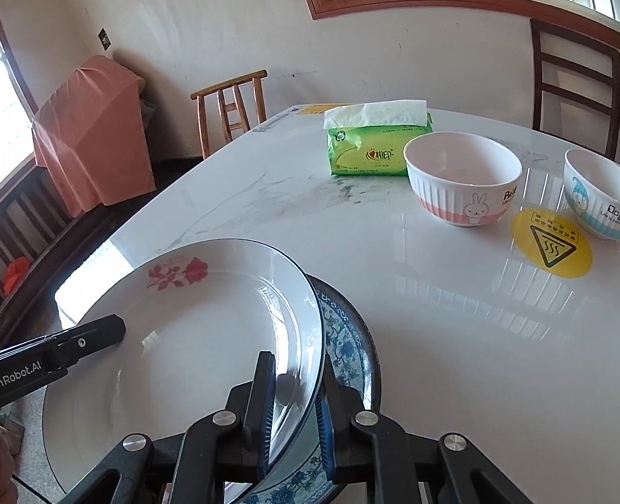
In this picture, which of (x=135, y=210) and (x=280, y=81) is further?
(x=135, y=210)

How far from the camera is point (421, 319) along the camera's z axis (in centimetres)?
19.8

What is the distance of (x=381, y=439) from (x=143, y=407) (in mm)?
139

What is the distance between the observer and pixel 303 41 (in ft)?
3.378

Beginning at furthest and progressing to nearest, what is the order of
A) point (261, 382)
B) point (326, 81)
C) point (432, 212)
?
1. point (326, 81)
2. point (432, 212)
3. point (261, 382)

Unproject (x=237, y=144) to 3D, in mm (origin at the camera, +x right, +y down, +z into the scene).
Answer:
(-149, -229, 580)

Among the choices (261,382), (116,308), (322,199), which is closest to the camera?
(261,382)

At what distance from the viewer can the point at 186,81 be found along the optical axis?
4.978 ft

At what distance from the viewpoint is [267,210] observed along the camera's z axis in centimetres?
35.2

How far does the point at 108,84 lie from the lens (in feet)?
4.728

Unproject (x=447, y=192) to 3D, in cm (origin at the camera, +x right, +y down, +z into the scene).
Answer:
(11.0, -5.0, 21.5)

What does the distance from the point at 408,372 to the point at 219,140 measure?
4.981ft

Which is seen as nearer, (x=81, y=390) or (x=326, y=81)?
(x=81, y=390)

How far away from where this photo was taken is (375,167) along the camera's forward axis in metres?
0.334

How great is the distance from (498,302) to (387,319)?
91mm

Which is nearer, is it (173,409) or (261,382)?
(261,382)

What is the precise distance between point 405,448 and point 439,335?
0.463ft

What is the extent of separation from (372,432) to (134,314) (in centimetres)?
17.3

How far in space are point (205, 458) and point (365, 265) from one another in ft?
0.689

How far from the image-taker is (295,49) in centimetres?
107.7

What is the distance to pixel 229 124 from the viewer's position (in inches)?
51.26

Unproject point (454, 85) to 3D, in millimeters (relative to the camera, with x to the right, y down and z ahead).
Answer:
(521, -610, 844)

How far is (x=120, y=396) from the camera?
0.135 m
